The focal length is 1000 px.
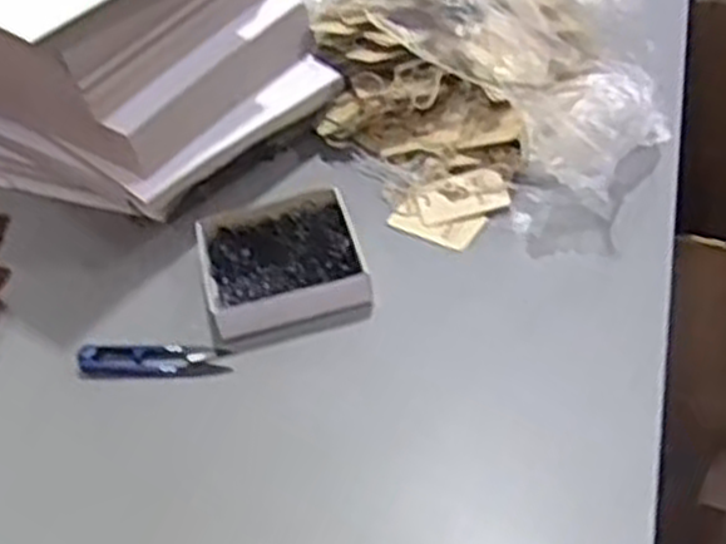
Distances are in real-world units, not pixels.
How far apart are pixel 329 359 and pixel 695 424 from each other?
51.6 centimetres

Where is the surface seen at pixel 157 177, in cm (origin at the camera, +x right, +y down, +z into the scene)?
(-14.6, -6.7, 70.7)

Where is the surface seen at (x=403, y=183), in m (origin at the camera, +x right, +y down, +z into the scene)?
(0.030, -0.066, 0.740)

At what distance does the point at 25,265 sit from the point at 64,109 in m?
0.12

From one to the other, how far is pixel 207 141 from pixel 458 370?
0.842 feet

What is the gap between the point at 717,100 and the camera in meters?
1.21

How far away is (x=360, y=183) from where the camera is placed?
0.74m

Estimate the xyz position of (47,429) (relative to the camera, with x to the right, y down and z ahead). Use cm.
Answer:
(-19.2, 9.6, 60.9)

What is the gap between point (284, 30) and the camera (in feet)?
2.54

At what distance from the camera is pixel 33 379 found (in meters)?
0.65

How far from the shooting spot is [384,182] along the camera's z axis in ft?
2.46

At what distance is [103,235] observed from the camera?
2.442 feet

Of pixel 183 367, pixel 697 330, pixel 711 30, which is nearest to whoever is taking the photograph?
pixel 183 367

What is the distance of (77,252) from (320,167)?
0.632 ft

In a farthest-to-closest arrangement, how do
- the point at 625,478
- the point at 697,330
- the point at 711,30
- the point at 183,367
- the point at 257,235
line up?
1. the point at 711,30
2. the point at 697,330
3. the point at 257,235
4. the point at 183,367
5. the point at 625,478

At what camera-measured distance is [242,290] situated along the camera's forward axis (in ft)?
2.24

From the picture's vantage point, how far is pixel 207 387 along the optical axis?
0.63m

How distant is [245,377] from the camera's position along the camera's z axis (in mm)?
634

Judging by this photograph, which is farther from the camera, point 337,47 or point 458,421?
point 337,47

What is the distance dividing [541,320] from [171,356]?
0.792 ft

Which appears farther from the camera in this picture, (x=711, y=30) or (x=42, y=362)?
(x=711, y=30)

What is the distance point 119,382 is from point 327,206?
0.19m
